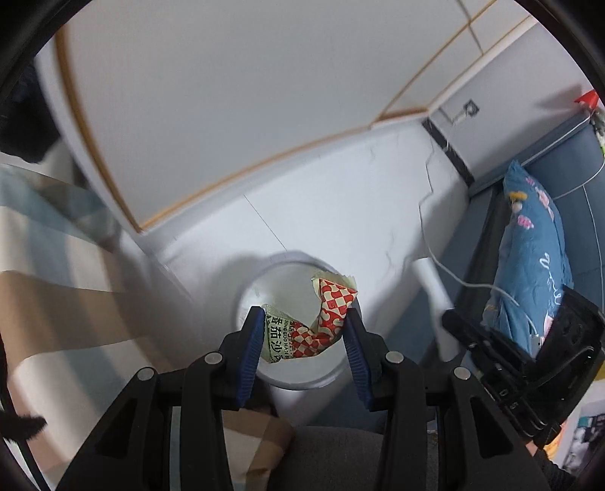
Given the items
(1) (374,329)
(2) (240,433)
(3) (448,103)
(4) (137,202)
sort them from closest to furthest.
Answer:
(2) (240,433) < (4) (137,202) < (1) (374,329) < (3) (448,103)

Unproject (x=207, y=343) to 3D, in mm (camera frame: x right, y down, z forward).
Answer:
(-205, 186, 455)

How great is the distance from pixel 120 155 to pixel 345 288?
0.928 ft

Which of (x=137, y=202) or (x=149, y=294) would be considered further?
(x=149, y=294)

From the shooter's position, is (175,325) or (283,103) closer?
(283,103)

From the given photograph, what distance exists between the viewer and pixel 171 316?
0.440m

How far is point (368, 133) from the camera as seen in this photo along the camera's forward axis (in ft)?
2.552

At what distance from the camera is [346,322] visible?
0.336 feet

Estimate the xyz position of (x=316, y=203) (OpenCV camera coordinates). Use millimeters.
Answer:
(44, -155, 656)

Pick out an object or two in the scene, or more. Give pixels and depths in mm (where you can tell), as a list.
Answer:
- crumpled ketchup sachet (310, 329)
- pale floor (340, 189): 706 mm
- white waste bin (303, 380): 294 mm

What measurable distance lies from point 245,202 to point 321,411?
569 millimetres

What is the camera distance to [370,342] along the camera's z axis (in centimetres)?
8.2

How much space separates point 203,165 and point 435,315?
0.392 meters

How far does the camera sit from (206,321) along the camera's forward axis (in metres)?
0.468

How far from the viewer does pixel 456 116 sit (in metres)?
0.929

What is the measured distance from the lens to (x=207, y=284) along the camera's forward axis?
1.612ft

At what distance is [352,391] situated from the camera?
498 mm

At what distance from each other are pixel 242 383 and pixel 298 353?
1.71 inches
